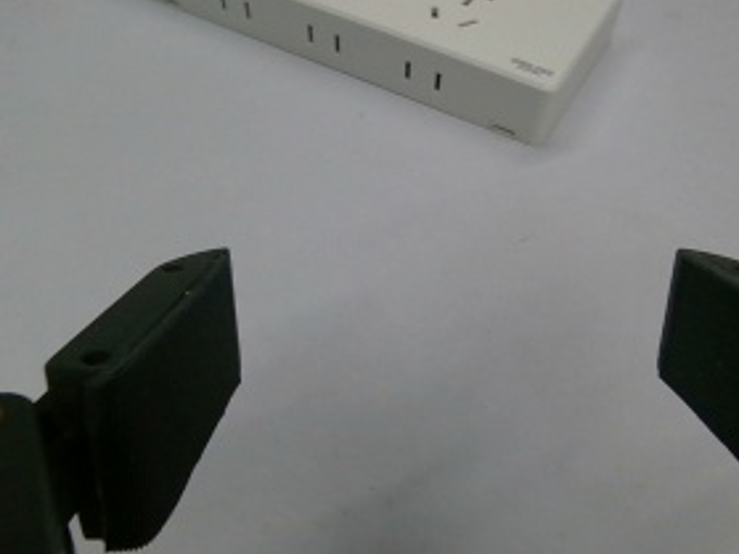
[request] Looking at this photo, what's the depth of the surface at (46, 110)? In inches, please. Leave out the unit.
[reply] 8.7
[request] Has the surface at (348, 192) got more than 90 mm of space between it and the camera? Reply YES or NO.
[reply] YES.
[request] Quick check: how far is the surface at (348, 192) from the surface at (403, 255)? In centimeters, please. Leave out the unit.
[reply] 3.2
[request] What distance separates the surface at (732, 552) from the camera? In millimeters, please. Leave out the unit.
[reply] 125
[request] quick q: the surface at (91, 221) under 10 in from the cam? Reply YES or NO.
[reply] YES.
